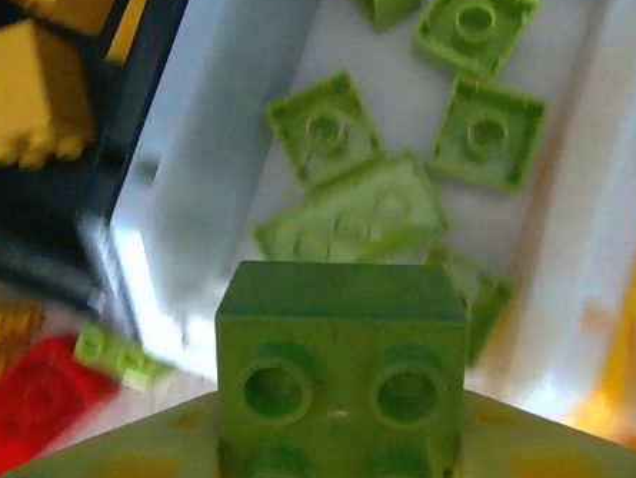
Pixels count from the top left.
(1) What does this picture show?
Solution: It shows a green toy brick held by a gripper over a white bin of green bricks, with other colored bricks nearby.
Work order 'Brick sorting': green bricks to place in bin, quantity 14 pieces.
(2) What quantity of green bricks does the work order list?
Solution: The work order lists 14 pieces.
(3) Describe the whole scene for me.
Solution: A gripper at the bottom of the view holds a green toy brick above a white bin with several lighter green bricks lying in it. To the left is a dark container with yellow-orange bricks, and below that are a red piece and a small lime green one. The picture is somewhat blurry, with an orange area at the right edge.
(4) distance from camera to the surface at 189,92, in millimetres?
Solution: The z-distance from the camera to the surface at 189,92 is 140 mm.
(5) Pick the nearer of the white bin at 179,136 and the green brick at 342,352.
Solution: Looking at the white bin at 179,136 and the green brick at 342,352, what sits nearer the lens is the green brick.
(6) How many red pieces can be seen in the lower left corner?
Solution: There is one red piece there.
